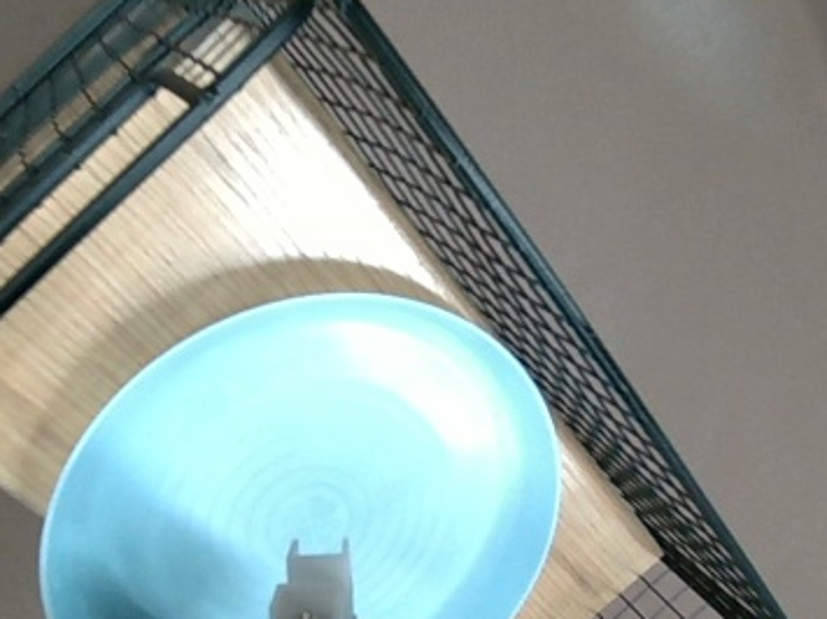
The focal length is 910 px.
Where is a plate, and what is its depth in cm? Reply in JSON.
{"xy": [320, 420], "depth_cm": 30.9}
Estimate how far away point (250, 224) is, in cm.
27.9
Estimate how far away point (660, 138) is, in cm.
48.5
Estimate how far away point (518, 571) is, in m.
0.35
